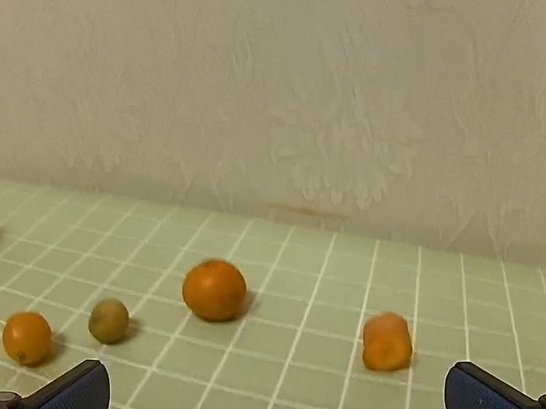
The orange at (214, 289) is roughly 4.3 cm across.
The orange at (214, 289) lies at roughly 33.6 cm from the camera.
